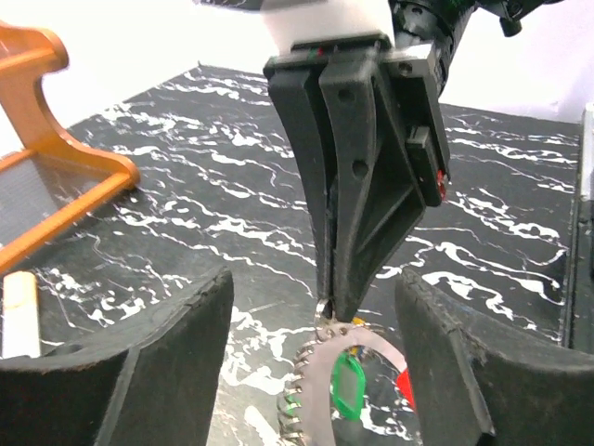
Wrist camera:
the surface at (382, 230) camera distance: 214 mm
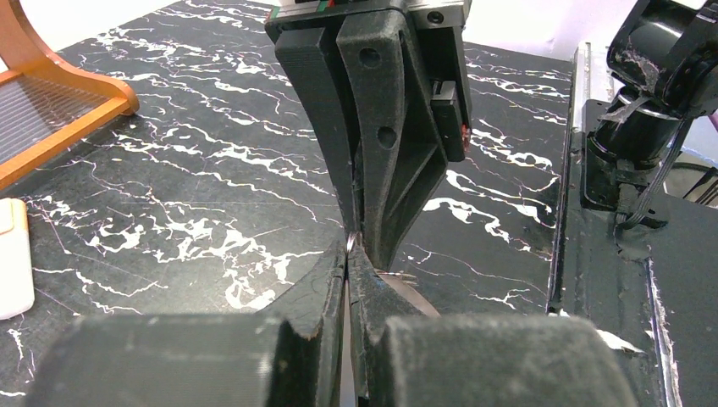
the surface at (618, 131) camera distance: 354 mm
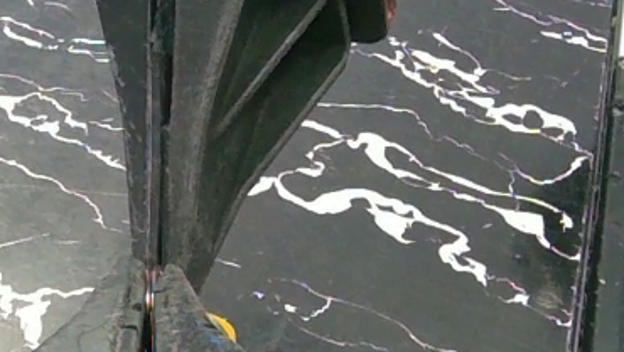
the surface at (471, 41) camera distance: 456 mm
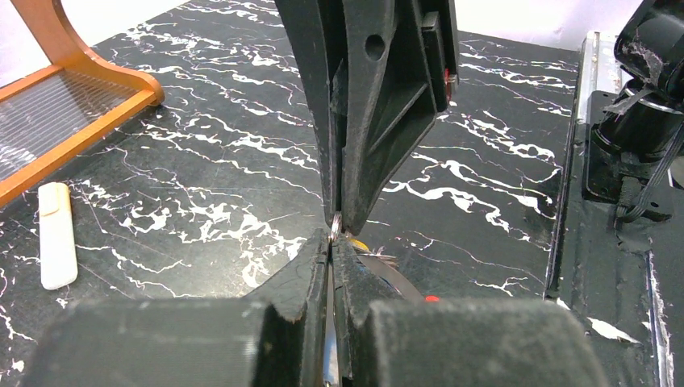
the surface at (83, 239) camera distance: 302 mm
